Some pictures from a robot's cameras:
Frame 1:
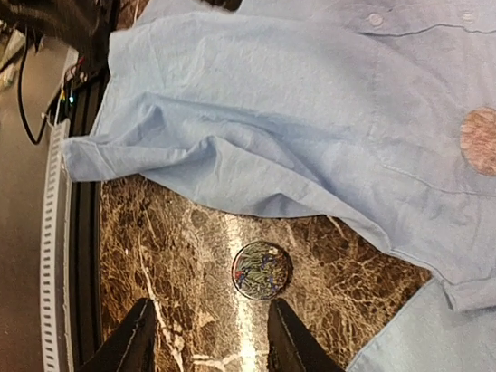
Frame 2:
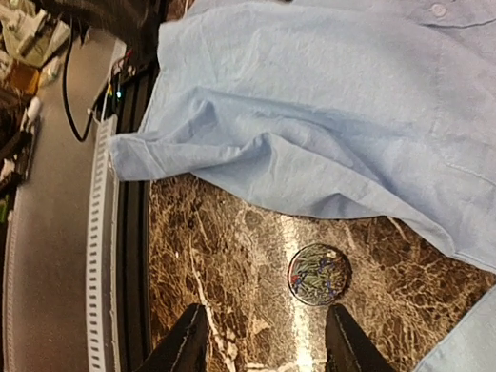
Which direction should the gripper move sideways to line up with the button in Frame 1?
Right.
